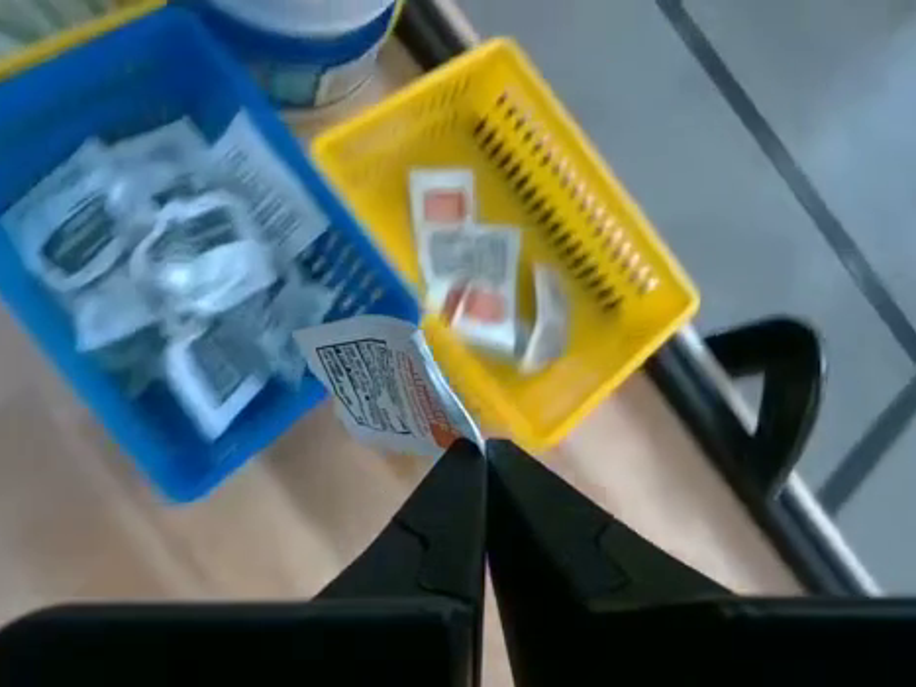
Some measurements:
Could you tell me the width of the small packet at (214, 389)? 24 mm
